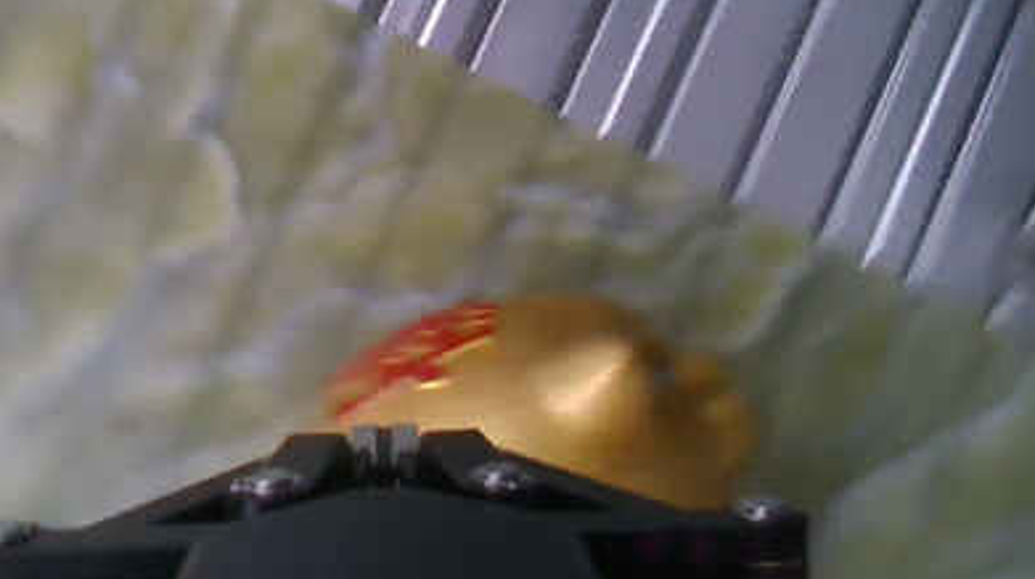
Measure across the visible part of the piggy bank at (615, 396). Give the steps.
Physical size ~ 13.1 cm
Edges: (382, 343), (749, 427)
Size in pixels = sqrt((749 - 382)**2 + (427 - 343)**2) = 376 px
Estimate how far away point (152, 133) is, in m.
0.439
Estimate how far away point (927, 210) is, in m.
0.491
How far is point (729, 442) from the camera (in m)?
0.400
